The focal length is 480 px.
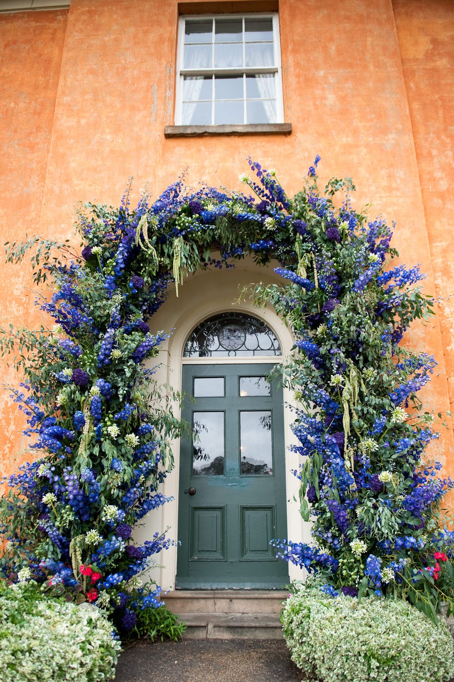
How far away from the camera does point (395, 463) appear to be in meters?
3.33

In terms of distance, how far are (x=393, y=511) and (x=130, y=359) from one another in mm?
2135

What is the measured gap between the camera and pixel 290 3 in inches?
204

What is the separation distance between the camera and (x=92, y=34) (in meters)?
5.14

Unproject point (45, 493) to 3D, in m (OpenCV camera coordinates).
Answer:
(-1.25, 1.05, 3.32)

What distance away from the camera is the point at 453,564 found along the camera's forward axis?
3.18m

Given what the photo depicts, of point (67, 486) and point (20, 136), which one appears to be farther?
point (20, 136)

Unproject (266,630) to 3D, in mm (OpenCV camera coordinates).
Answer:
(288, 2100, 3492)

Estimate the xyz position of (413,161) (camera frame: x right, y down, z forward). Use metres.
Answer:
(1.76, -1.70, 4.55)

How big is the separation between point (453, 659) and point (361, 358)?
6.19 ft

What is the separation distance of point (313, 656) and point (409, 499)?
1092mm

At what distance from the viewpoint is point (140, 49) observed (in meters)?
5.07

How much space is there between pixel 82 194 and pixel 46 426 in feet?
7.56

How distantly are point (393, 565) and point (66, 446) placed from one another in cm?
229

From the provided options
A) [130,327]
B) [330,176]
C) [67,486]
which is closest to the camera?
[67,486]

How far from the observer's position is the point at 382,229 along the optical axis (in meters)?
4.06

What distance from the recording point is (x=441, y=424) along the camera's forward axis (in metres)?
3.80

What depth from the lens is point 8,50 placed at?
5359mm

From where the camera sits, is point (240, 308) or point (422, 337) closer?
point (422, 337)

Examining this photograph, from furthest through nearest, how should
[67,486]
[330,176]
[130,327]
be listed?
[330,176] > [130,327] > [67,486]

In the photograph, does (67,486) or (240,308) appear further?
(240,308)

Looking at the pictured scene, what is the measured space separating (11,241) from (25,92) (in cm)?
183

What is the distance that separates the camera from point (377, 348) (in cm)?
351
